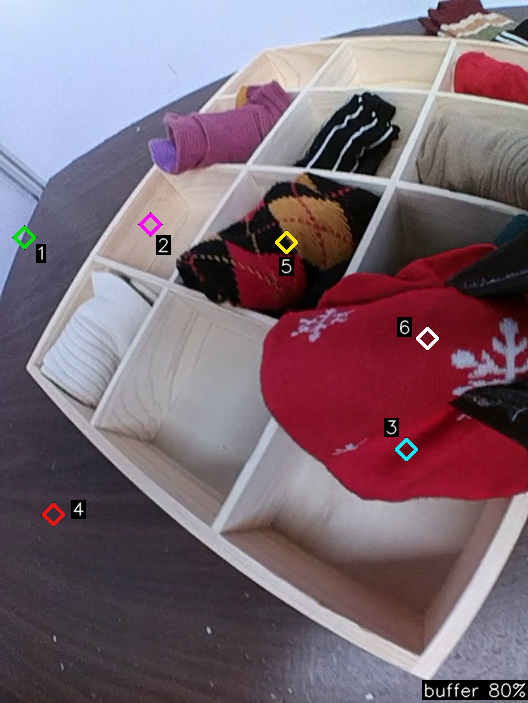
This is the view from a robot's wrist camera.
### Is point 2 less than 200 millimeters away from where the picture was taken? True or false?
False

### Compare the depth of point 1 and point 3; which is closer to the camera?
point 3

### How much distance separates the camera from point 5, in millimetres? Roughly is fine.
156

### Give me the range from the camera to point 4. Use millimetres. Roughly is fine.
226

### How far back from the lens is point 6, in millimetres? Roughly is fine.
69

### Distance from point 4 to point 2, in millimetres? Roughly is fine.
225

